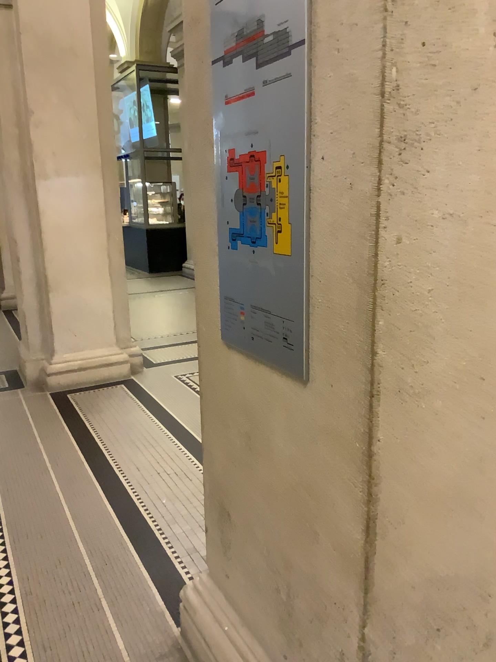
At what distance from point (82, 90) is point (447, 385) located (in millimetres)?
4191

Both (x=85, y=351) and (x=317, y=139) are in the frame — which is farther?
(x=85, y=351)

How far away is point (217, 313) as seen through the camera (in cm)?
159

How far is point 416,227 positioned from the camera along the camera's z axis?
101 centimetres

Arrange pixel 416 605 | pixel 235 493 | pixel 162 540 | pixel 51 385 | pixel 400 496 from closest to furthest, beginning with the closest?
pixel 400 496, pixel 416 605, pixel 235 493, pixel 162 540, pixel 51 385

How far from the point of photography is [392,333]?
1.03 m

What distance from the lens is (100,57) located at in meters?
4.44

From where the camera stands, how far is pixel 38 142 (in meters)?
4.33

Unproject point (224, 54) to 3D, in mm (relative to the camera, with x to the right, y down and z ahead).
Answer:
(-54, -657, 1344)

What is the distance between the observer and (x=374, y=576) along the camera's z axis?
115 centimetres

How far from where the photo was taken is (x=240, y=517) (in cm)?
165

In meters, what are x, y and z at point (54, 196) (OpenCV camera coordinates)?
(-1.56, -1.03, 4.45)

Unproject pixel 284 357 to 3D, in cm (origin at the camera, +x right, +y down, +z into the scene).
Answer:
(9, 8, 128)

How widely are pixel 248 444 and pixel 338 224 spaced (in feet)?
2.39

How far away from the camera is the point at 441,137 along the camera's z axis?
39.1 inches

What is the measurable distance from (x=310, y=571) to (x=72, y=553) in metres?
1.59

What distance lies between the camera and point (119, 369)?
194 inches

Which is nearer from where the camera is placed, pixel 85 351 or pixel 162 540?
pixel 162 540

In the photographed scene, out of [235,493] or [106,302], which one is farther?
[106,302]

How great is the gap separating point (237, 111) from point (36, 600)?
80.0 inches

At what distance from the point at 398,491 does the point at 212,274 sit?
788mm

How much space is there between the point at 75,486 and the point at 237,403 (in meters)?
1.96

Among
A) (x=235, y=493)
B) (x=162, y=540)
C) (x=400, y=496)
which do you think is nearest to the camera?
(x=400, y=496)
